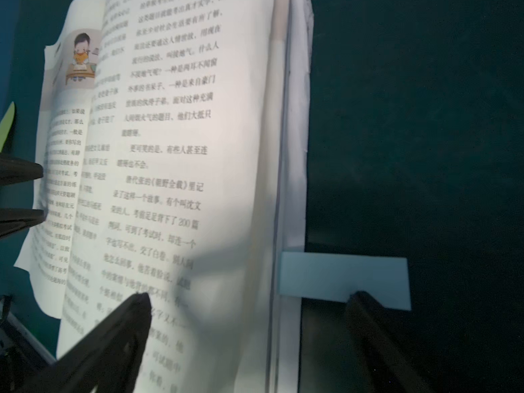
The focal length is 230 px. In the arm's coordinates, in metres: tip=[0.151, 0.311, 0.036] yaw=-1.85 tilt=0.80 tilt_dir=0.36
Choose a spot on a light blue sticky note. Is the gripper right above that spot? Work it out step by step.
Light blue sticky note: at (319, 276)
Spot straight below the gripper: (269, 296)
Offset right in the picture ≈ 0.025 m
Offset up in the picture ≈ 0.012 m
Picture right, in the arm's axes = (cos(yaw), sin(yaw)) = (cos(-1.85), sin(-1.85)) = (-0.276, -0.961)
Picture up, in the arm's axes = (-sin(yaw), cos(yaw)) = (0.961, -0.276)
Move = offset right * picture right + offset up * picture up = 0.025 * (-0.276, -0.961) + 0.012 * (0.961, -0.276) = (0.005, -0.027) m
New position = tip + move = (0.151, 0.311) + (0.005, -0.027) = (0.156, 0.284) m
Distance to move = sqrt(0.005^2 + (-0.027)^2) = 0.027 m
Lined up (within 0.02 m)? 0.027 >= 0.02, so no
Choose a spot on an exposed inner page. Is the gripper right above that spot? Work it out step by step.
Exposed inner page: at (162, 237)
Spot straight below the gripper: (269, 296)
Offset right in the picture ≈ -0.049 m
Offset up in the picture ≈ 0.027 m
Picture right, in the arm's axes = (cos(yaw), sin(yaw)) = (cos(-1.85), sin(-1.85)) = (-0.276, -0.961)
Picture up, in the arm's axes = (-sin(yaw), cos(yaw)) = (0.961, -0.276)
Move = offset right * picture right + offset up * picture up = -0.049 * (-0.276, -0.961) + 0.027 * (0.961, -0.276) = (0.039, 0.040) m
New position = tip + move = (0.151, 0.311) + (0.039, 0.040) = (0.190, 0.351) m
Distance to move = sqrt(0.039^2 + 0.040^2) = 0.056 m
Lined up (within 0.02 m)? 0.056 >= 0.02, so no
